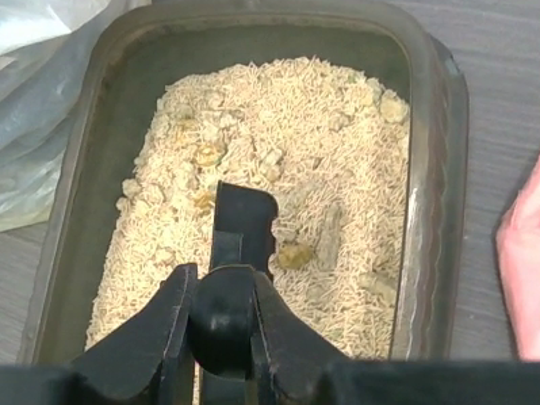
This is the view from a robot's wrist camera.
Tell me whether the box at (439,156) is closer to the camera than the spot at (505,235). Yes
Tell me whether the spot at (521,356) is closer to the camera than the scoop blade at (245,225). No
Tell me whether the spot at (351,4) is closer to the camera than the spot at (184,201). Yes
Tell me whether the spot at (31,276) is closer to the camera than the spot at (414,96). No
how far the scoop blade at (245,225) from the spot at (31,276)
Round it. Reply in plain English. The distance separating the scoop blade at (245,225) and the spot at (31,276) is roughly 28 centimetres.
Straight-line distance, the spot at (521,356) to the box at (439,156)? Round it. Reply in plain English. Measured in 3D, the distance from the spot at (521,356) to the box at (439,156) is 14 centimetres.
